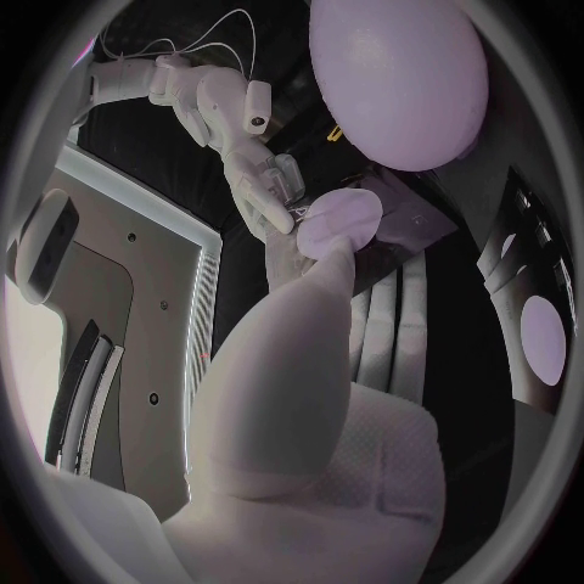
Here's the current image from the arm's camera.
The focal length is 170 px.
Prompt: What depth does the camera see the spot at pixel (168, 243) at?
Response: Around 120.0 centimetres.

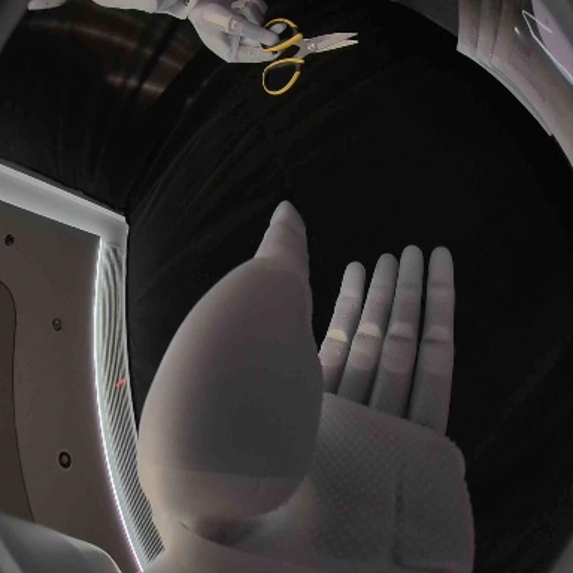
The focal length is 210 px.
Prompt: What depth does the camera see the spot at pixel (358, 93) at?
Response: Around 48.9 centimetres.

